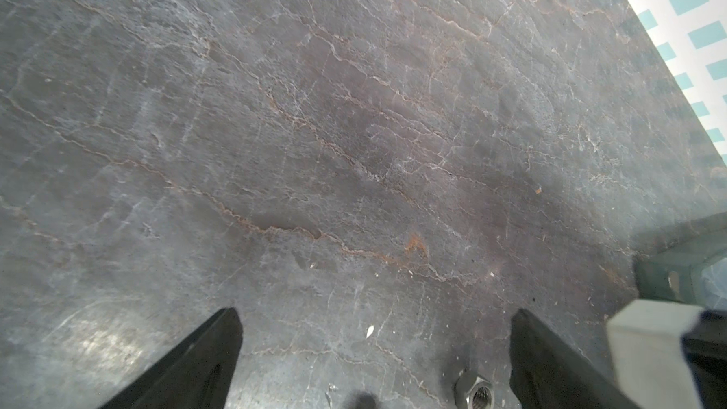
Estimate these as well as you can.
Question: Tell me how the hand must move, in its own frame, to be at the single hex nut near [476, 393]. Roughly is fine.
Answer: 73 millimeters right, then 124 millimeters down, then 41 millimeters forward

